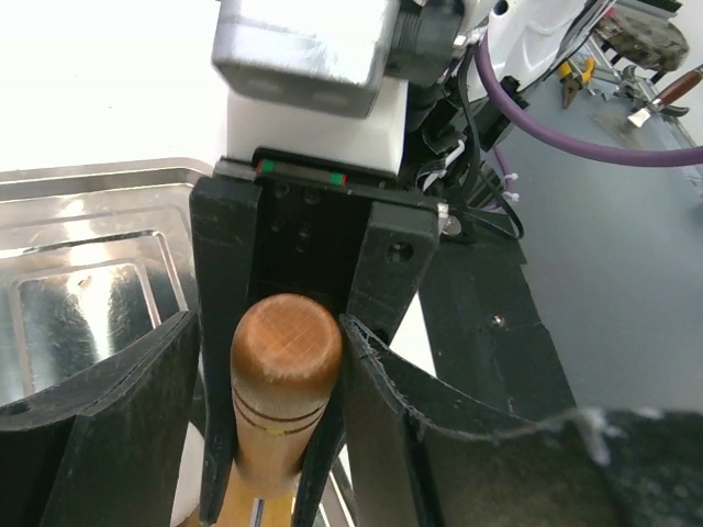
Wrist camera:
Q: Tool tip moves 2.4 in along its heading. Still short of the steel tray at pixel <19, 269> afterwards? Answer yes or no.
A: yes
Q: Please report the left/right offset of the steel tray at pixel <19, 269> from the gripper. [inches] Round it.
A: Laterally, the steel tray at pixel <19, 269> lies away from the gripper tips by 7 in to the left.
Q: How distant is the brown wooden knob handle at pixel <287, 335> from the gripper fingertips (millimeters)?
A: The straight-line distance between the gripper tips and the brown wooden knob handle at pixel <287, 335> is 40 mm.
